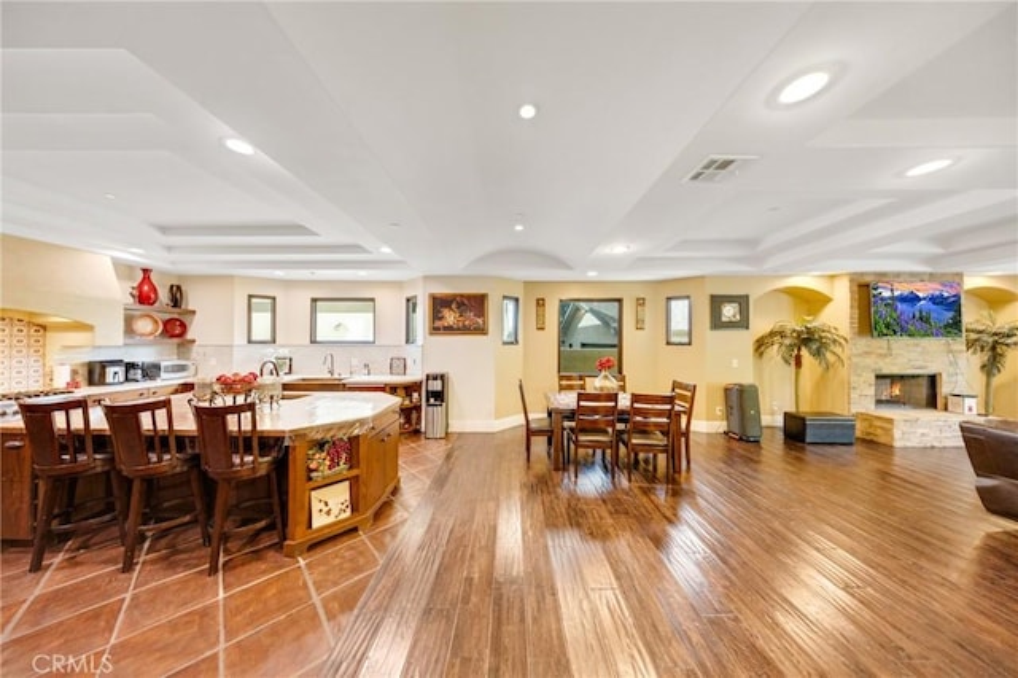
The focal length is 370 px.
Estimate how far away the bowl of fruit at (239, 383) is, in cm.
288.3
